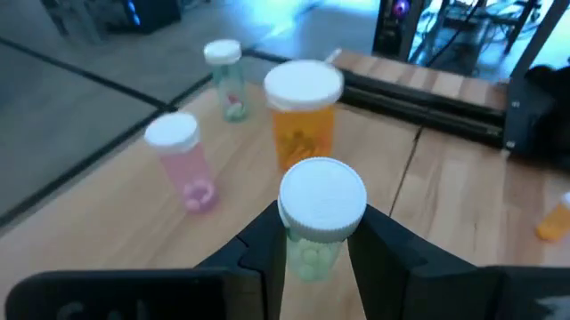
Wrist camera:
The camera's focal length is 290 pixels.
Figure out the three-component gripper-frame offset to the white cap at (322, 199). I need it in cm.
0.1 centimetres to the right, 1.5 centimetres up, 1.8 centimetres back.

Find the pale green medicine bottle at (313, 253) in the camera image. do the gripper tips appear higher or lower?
Higher.

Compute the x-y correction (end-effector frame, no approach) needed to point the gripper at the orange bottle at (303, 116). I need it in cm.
0.2 centimetres to the left, 2.4 centimetres up.

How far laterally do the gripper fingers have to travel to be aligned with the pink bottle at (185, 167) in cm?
6.6 centimetres to the left.

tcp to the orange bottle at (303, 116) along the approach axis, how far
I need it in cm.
Approx. 6.9 centimetres.

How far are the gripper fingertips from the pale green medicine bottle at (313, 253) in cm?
Approx. 1.7 centimetres.

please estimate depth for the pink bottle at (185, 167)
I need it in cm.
Approx. 15.7 centimetres.

